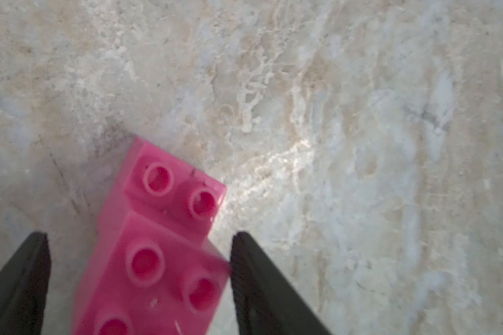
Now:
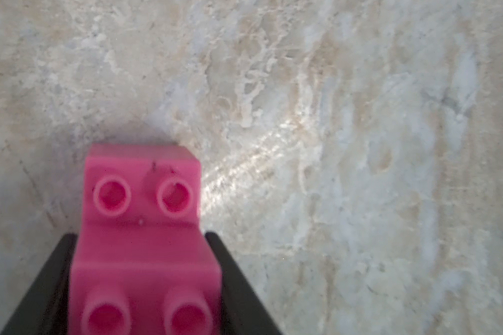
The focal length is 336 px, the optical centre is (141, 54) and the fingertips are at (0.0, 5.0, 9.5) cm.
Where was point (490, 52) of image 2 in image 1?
[464, 74]
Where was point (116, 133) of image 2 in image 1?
[133, 133]
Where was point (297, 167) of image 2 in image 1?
[292, 170]
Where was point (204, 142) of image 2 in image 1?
[209, 143]
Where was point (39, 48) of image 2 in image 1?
[70, 57]
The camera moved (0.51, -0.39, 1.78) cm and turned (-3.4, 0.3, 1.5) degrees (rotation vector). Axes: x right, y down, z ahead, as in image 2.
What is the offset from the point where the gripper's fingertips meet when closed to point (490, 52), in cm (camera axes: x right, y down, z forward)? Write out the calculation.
Same point in image 1: (464, 74)
Lens distortion: small
Corrected for the turn = (464, 74) rotated by (3.4, -0.3, -1.5) degrees = (460, 46)
Shift in x = 460 − 490 = -30 px
Pixels from centre = 460 − 141 = 319 px
Depth = (focal length × move right − pixels from centre × move ahead) ÷ shift = (336 × 0.51 − 319 × 1.78) ÷ (-30) = (171.36 − 567.82) ÷ (-30) = -396.46 ÷ (-30) = 13.2 cm
Right of the camera = (x − centre x) × depth ÷ focal length = (490 − 141) × 13.2 ÷ 336 = 13.7 cm
Down from the camera = (y − centre y) × depth ÷ focal length = (52 − 54) × 13.2 ÷ 336 = -0.1 cm
Offset = (right, down, depth) − fingertips = (13.7, -0.1, 13.2) − (0.0, 5.0, 9.5) = (13.7, -5.1, 3.7) cm
Between the fingers? no
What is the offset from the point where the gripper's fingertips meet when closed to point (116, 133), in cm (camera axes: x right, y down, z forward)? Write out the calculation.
Same point in image 1: (133, 133)
Lens distortion: small
Corrected for the turn = (133, 133) rotated by (3.4, -0.3, -1.5) degrees = (133, 112)
Shift in y = 112 − 133 = -21 px
Pixels from centre = 112 − 54 = 58 px
Depth = (focal length × move down − pixels from centre × move ahead) ÷ shift = (336 × (-0.39) − 58 × 1.78) ÷ (-21) = (-131.04 − 103.24) ÷ (-21) = -234.28 ÷ (-21) = 11.2 cm
Right of the camera ≈ -0.8 cm
Down from the camera ≈ 2.4 cm
Offset = (right, down, depth) − fingertips = (-0.8, 2.4, 11.2) − (0.0, 5.0, 9.5) = (-0.8, -2.6, 1.7) cm
Between the fingers? no
